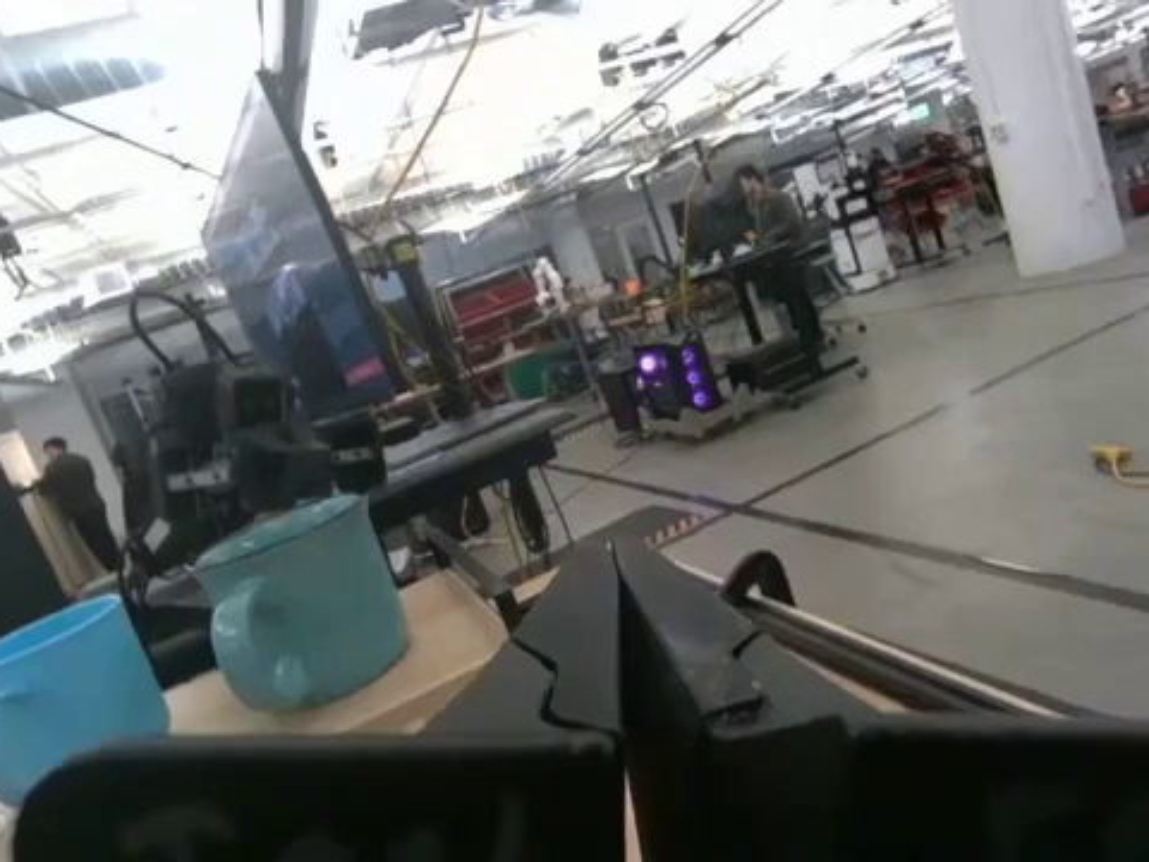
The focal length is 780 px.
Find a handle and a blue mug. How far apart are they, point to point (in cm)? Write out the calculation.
Handle: pixel (247, 618), depth ≈ 41.0 cm
Blue mug: pixel (61, 686), depth ≈ 40.0 cm
Gap in the image plane ≈ 10.0 cm
Depth gap = 41.0 - 40.0 = 1.0 cm
Total distance = sqrt(gap in the image plane^2 + depth gap^2) = sqrt(10.0^2 + 1.0^2) = 10.0 cm
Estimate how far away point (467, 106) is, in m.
4.936
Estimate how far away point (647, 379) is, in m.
4.986
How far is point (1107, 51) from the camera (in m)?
5.435
